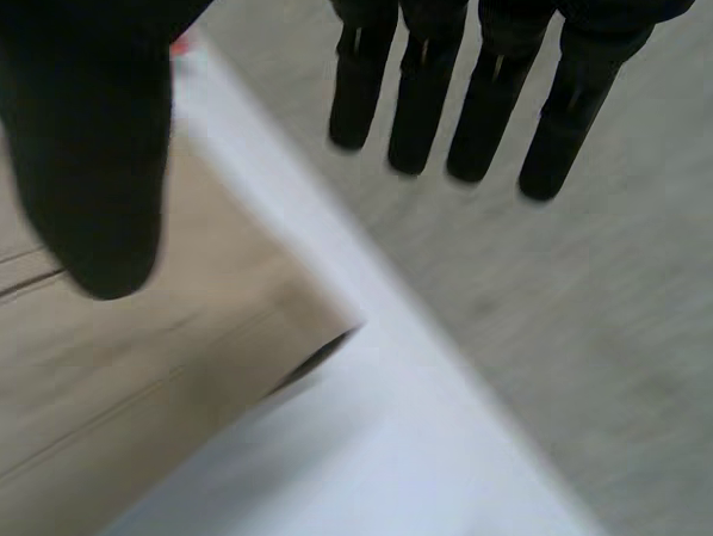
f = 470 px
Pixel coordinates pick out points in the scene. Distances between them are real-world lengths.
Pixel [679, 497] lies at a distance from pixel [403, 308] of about 36.3 cm.
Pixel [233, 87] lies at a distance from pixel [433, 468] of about 62.1 cm.
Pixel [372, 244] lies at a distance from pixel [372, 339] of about 18.2 cm.
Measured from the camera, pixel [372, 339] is 52.3 cm away.
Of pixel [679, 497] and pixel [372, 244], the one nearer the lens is pixel [679, 497].
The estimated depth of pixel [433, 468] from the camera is 44.8 cm.
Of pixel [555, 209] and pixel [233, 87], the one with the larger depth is pixel [233, 87].
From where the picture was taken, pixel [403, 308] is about 62.1 cm away.
